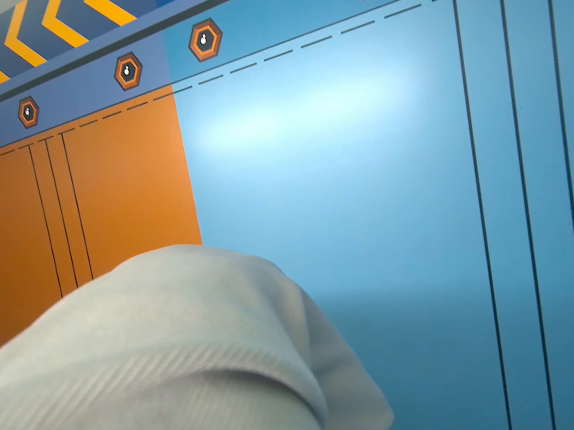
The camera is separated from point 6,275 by four hundred ninety-four millimetres.
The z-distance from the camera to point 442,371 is three hundred forty-nine millimetres.
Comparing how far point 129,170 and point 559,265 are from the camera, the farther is point 129,170.
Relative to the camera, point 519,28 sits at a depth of three hundred ten millimetres.
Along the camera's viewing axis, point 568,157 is three hundred ten millimetres out.
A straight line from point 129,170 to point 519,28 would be four hundred sixty-six millimetres long.
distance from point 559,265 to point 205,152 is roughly three hundred ninety-four millimetres
